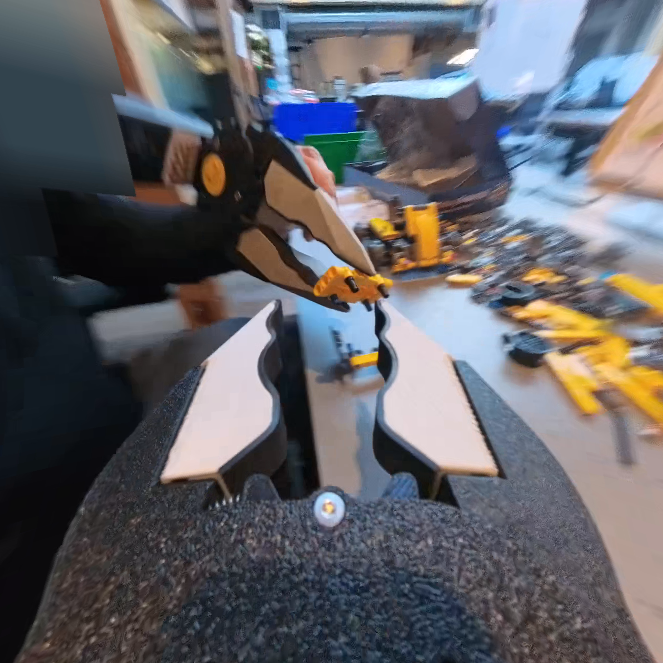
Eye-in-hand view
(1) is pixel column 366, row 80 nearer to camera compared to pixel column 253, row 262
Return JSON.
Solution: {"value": false}
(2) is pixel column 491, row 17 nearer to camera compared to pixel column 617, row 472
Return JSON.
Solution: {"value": false}
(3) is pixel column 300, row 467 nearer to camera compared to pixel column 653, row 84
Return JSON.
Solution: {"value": true}
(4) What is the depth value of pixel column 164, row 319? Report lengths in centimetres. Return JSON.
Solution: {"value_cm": 149}
